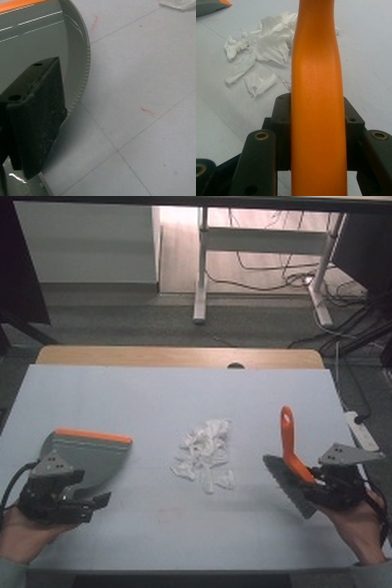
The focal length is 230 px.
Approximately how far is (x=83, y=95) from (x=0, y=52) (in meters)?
0.081

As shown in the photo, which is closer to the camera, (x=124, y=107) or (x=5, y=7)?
(x=124, y=107)

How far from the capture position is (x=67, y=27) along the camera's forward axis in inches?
8.77

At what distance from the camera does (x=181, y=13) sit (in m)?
0.237

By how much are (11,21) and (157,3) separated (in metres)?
0.146

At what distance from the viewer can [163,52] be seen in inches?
8.50

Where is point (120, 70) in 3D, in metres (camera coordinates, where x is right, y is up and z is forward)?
(0.020, 0.024, 0.206)

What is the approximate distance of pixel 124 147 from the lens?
0.178 m

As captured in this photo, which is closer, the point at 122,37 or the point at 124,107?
the point at 124,107

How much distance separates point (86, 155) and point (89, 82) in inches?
2.41

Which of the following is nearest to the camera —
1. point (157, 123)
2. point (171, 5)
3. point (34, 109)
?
point (34, 109)

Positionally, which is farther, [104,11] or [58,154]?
[104,11]

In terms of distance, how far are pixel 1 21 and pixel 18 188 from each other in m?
0.148

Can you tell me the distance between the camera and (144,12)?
0.236 meters

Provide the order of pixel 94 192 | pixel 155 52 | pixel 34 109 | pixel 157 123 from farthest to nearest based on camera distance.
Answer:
pixel 155 52
pixel 157 123
pixel 94 192
pixel 34 109

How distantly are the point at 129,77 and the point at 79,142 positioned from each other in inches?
2.78

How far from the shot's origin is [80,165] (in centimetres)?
17.2

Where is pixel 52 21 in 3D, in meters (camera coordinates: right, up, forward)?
(-0.042, 0.071, 0.226)

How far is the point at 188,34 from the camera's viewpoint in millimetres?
226

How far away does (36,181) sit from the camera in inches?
6.29

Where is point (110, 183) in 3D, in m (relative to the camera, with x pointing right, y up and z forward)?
(0.009, -0.061, 0.167)

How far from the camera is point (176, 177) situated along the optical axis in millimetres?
169

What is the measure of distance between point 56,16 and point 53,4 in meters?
0.015
